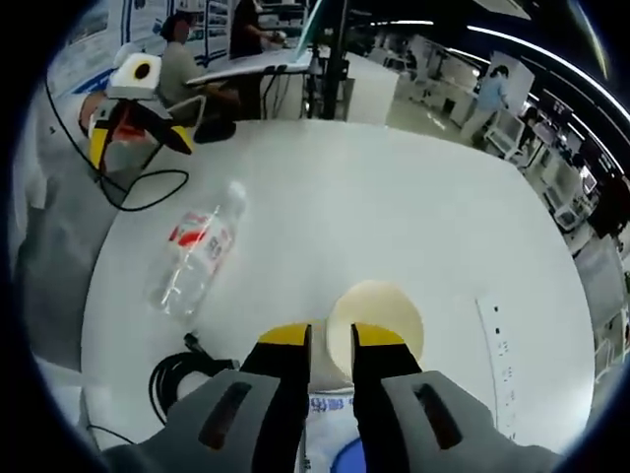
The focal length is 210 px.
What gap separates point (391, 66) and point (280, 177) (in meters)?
4.909

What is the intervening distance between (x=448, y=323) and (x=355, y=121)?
1856 millimetres

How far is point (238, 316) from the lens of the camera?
18.3 cm

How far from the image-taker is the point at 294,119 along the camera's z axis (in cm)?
45.2

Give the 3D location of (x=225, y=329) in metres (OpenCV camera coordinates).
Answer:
(-0.099, 0.099, 0.172)

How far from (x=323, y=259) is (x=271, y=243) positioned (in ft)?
0.210

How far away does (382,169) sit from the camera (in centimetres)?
35.8

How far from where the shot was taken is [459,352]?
17.4 centimetres

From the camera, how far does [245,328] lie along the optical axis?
176 millimetres

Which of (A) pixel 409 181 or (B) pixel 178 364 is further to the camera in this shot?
(A) pixel 409 181

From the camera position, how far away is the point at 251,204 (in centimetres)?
27.3

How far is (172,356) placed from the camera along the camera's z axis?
0.436 ft

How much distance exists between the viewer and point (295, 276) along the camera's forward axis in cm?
21.8

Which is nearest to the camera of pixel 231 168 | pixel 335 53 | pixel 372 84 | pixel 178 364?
pixel 178 364

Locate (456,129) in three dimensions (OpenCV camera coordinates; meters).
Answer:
(2.288, -1.760, 2.856)

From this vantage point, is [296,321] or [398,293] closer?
[398,293]

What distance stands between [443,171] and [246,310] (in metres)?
0.445
